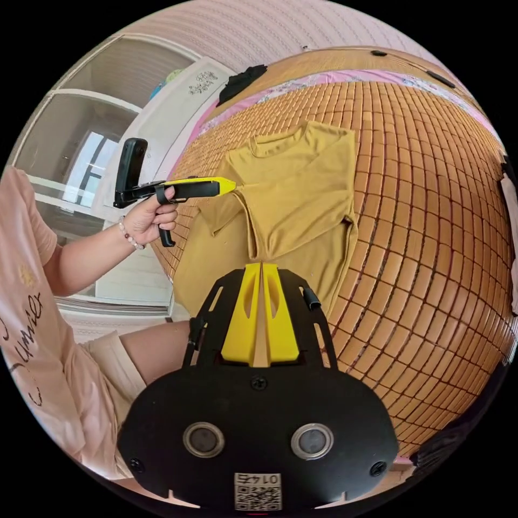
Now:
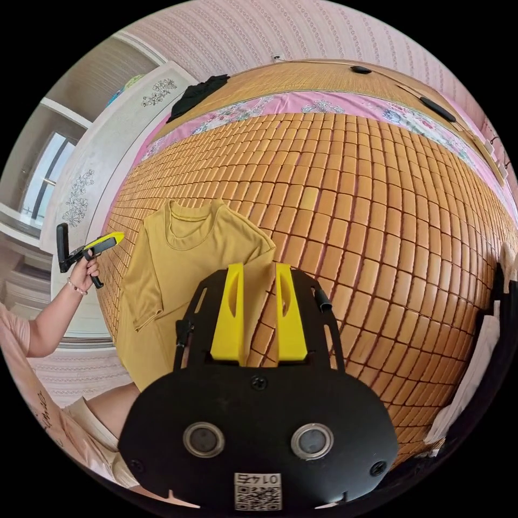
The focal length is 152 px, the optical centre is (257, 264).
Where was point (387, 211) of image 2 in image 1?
[413, 122]
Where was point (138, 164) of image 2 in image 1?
[196, 138]
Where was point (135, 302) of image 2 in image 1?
[214, 214]
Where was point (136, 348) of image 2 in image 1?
[207, 259]
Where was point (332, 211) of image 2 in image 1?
[382, 121]
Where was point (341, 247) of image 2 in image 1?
[394, 134]
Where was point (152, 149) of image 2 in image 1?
[209, 125]
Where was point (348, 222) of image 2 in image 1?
[393, 125]
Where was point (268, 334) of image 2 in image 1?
[365, 177]
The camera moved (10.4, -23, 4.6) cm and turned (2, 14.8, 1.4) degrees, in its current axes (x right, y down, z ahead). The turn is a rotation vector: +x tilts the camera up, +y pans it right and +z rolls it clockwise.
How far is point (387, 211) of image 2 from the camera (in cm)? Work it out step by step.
Match in image 1: (413, 122)
Lens distortion: too large to triangulate
Estimated depth ≈ 15.6 cm
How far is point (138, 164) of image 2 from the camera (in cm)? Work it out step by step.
Match in image 1: (196, 138)
Lens distortion: too large to triangulate
Estimated depth ≈ 68.8 cm
